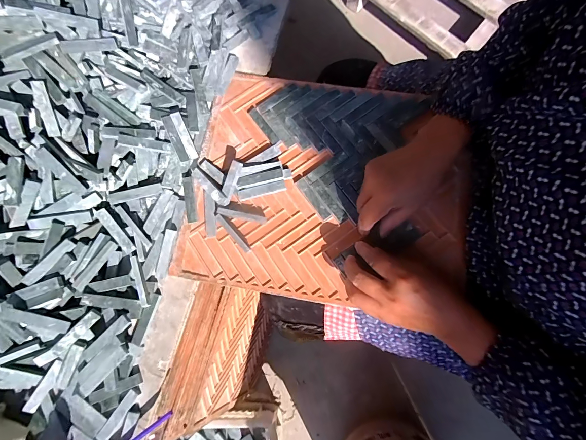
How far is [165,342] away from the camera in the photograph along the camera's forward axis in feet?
1.228

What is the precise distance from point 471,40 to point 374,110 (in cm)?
69.5

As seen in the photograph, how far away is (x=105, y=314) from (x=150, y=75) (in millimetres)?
308

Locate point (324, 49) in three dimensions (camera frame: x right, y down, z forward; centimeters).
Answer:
(10.5, -56.3, 101.0)

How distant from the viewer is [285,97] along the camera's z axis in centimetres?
42.4

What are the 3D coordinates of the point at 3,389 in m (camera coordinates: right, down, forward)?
(-0.321, 0.187, 0.338)

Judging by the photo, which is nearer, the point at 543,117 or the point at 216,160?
the point at 543,117

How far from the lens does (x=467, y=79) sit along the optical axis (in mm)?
308

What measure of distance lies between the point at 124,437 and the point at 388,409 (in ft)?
2.089

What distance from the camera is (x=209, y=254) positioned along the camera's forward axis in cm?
39.1

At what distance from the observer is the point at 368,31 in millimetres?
988

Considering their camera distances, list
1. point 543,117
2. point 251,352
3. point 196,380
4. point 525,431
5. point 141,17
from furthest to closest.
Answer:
point 251,352, point 196,380, point 141,17, point 525,431, point 543,117

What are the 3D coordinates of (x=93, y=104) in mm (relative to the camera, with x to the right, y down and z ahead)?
(-250, -145, 383)

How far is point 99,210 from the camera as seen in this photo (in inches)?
14.71

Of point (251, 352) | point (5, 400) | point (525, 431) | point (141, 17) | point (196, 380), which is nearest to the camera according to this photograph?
point (525, 431)

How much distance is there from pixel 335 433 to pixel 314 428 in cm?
5.4

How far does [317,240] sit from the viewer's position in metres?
0.389

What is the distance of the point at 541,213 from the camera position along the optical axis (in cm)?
24.0

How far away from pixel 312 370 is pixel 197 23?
30.79 inches

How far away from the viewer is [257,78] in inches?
17.21

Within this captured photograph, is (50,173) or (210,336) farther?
(210,336)

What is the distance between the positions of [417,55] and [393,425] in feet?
3.358
